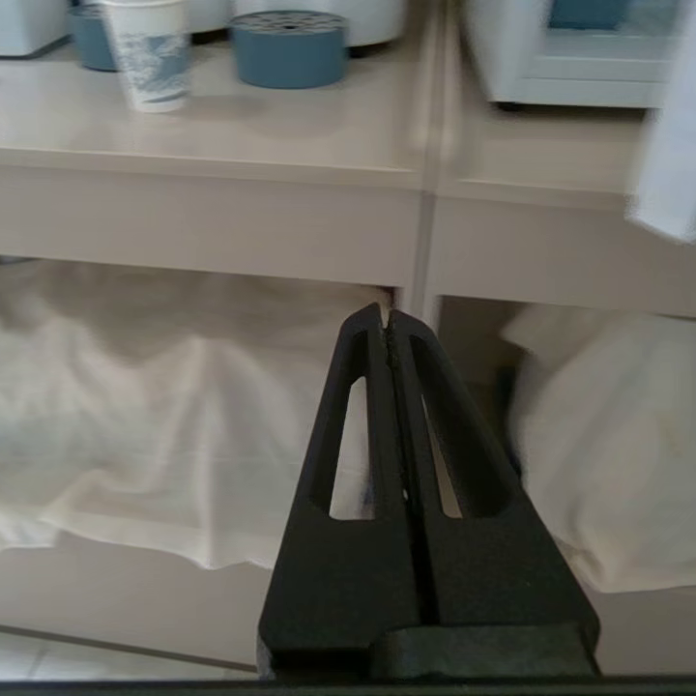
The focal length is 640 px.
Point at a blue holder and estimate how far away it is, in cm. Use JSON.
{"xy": [288, 42], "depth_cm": 60.9}
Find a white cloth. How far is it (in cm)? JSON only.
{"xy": [103, 388], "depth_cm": 79.5}
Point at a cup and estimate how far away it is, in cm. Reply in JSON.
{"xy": [142, 42], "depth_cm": 52.8}
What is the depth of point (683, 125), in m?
0.333
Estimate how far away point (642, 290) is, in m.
0.508
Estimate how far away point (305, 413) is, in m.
0.755
